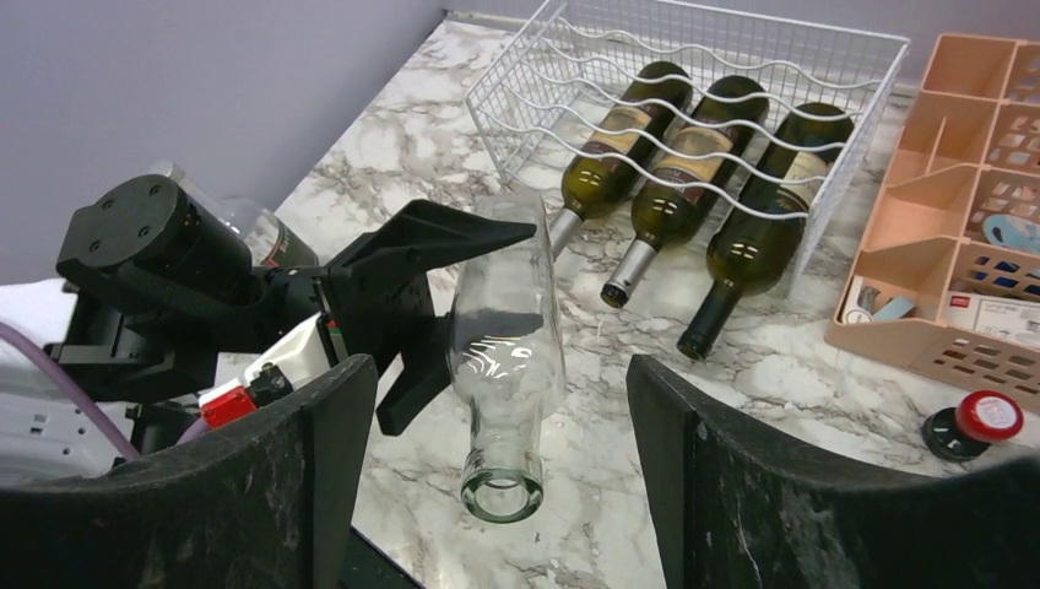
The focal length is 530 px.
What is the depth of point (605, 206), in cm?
57.8
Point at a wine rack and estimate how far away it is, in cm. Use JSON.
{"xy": [557, 79], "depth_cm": 77.2}
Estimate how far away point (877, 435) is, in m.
0.452
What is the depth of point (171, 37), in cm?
64.0
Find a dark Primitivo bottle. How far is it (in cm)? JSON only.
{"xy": [597, 183], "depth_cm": 56.9}
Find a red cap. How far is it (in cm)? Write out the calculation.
Location: (991, 420)
Edge pixels: (989, 390), (989, 442)
Size in the image = 442 - 390 = 52 px
Physical size ~ 3.6 cm
Distance = focal length * physical size / size in the image = 530 * 3.6 / 52 = 36.7 cm
